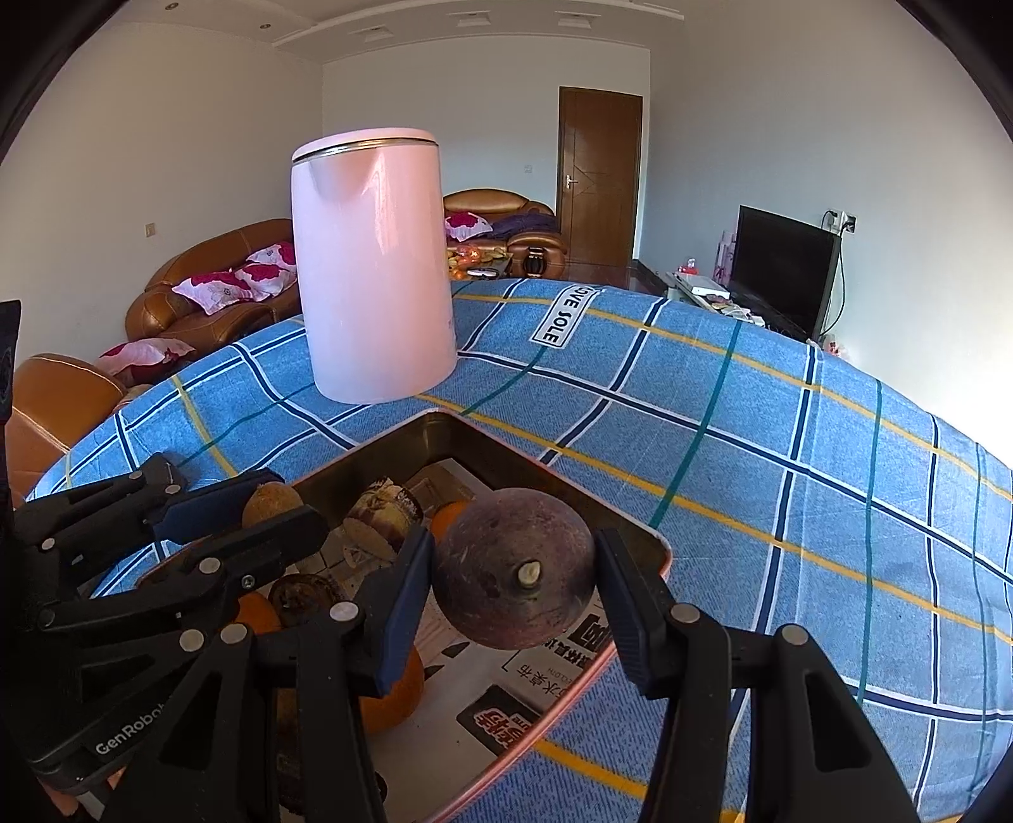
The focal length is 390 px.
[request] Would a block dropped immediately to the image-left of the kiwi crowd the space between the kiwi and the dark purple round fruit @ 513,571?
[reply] no
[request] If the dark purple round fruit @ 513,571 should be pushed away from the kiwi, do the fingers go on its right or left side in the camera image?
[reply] left
